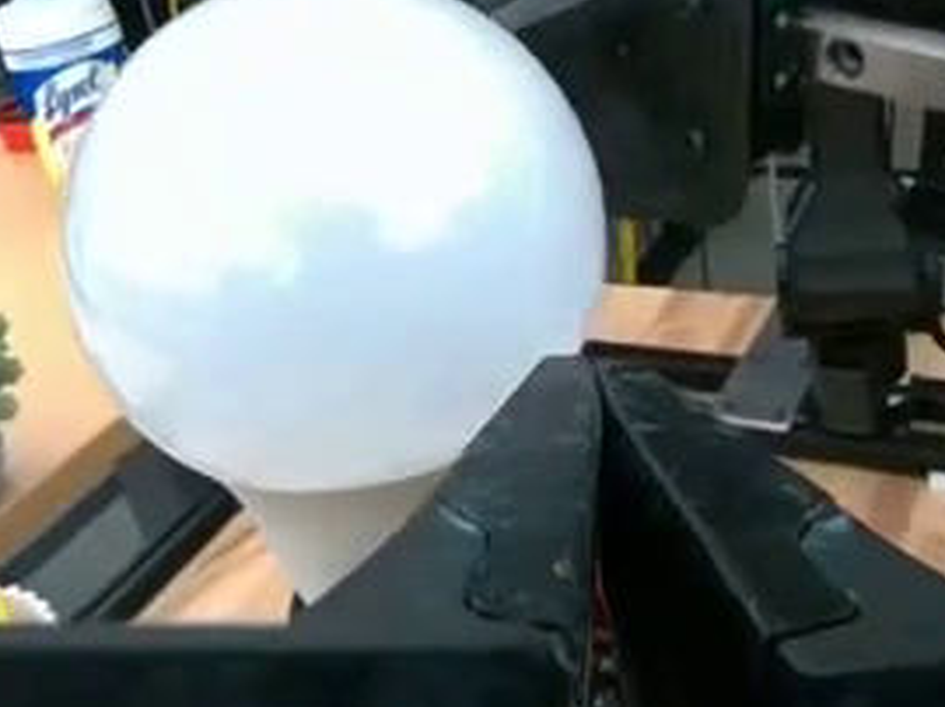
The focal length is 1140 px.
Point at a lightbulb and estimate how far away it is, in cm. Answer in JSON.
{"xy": [334, 190], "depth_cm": 11.5}
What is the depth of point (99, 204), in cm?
11.9
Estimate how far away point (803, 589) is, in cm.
6.2
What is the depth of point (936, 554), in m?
0.598
